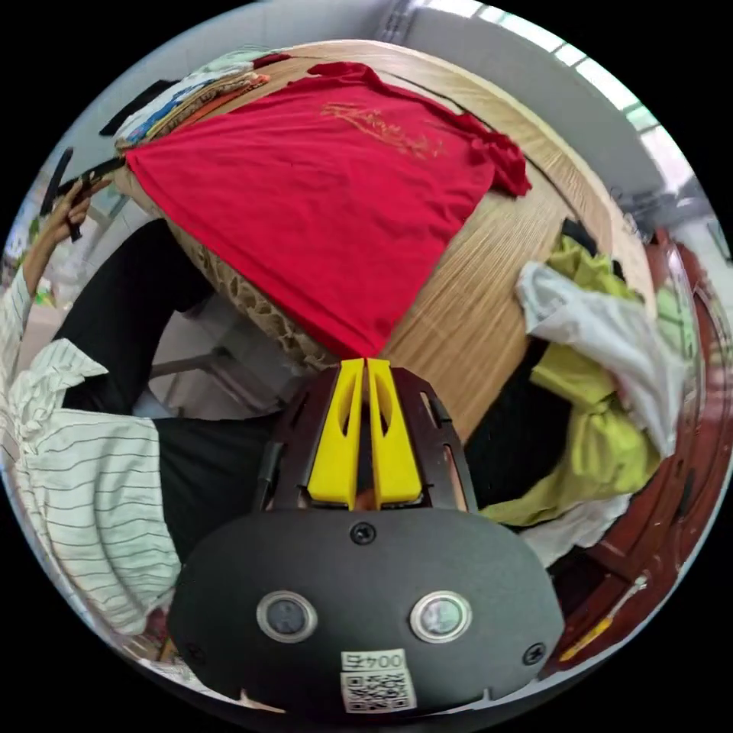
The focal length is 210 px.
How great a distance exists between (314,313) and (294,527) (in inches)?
8.55

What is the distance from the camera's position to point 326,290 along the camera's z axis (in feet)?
0.756

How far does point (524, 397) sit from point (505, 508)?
0.582ft

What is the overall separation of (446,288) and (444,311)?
1.37 inches

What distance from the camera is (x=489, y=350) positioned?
0.277 m

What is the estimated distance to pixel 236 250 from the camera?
213 mm

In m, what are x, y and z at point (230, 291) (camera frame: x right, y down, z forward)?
(-0.209, -0.125, 0.270)

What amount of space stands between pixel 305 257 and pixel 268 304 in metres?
0.075

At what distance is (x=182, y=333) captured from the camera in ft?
2.411

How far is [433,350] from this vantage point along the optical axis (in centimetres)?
26.2

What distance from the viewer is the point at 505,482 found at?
0.868ft

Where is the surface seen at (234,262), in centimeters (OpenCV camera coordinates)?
(-16.9, -13.9, 21.4)

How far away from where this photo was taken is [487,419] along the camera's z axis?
0.273 metres

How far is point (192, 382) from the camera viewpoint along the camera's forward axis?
0.733 m

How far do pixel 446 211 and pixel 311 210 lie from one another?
0.640 feet

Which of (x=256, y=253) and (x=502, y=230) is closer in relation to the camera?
(x=256, y=253)

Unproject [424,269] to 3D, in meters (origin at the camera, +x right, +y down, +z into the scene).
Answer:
(0.071, -0.134, 0.250)

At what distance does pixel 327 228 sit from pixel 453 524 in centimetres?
29.9

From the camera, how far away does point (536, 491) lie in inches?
9.20
